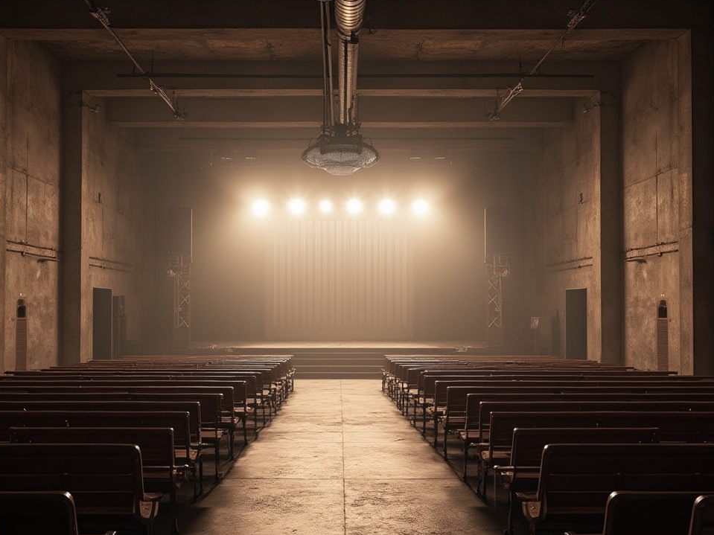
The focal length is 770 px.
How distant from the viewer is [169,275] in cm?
2087

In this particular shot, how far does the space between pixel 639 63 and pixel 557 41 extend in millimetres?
3005

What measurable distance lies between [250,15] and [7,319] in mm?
6300

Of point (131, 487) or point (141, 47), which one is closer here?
point (131, 487)

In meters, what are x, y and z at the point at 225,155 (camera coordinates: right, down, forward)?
(-3.31, -2.80, 19.24)

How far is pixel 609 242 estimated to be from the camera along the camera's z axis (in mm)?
15531

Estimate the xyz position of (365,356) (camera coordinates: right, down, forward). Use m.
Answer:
(0.22, 2.20, 19.22)

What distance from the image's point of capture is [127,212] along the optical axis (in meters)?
19.8

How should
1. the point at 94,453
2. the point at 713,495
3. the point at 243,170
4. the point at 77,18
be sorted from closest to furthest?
the point at 713,495 < the point at 94,453 < the point at 77,18 < the point at 243,170

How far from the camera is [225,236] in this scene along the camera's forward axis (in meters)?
23.4

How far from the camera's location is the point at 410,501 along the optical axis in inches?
220

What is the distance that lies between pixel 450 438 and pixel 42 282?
8972 millimetres

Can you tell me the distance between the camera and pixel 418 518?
16.8 feet

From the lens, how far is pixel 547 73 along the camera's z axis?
15.4m

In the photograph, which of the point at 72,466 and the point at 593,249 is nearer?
the point at 72,466

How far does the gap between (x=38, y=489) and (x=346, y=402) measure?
8.96 meters

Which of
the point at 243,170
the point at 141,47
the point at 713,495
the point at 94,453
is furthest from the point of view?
the point at 243,170

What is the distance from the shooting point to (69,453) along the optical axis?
3558mm

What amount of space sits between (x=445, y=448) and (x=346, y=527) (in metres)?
2.54

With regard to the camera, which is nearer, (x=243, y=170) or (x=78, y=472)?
(x=78, y=472)

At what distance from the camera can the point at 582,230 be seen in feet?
55.8

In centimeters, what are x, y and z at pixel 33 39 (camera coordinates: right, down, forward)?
(-542, -381, 1269)

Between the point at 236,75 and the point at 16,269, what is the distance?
5.11 metres
